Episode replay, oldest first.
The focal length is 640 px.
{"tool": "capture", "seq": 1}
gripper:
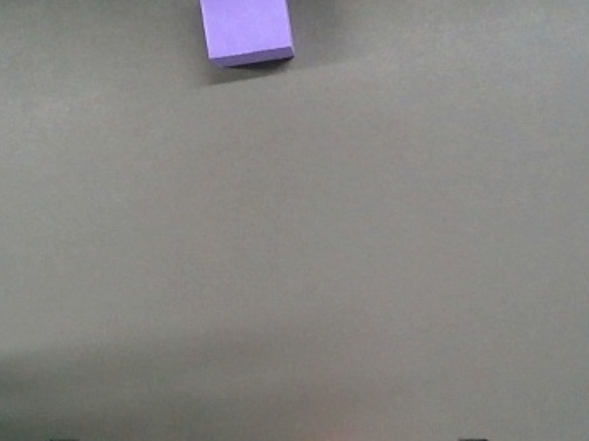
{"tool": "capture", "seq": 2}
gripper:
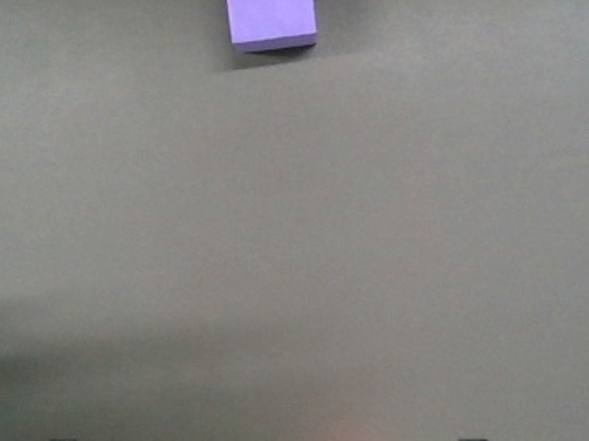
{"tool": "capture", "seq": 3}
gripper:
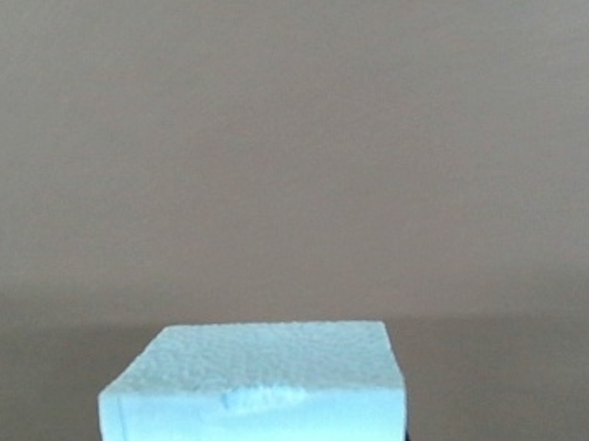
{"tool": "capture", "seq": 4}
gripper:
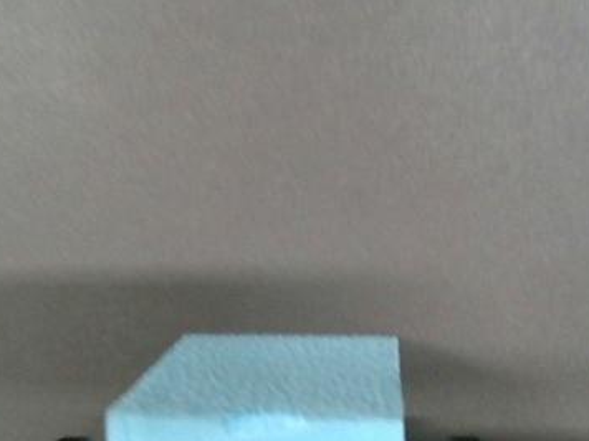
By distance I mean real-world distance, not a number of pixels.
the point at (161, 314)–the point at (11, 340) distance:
4.6 cm
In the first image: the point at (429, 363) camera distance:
55.3 cm
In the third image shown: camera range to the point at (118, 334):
29.1 cm
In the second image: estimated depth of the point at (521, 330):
54.2 cm
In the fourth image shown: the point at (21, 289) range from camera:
18.2 cm
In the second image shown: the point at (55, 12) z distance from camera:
52.3 cm
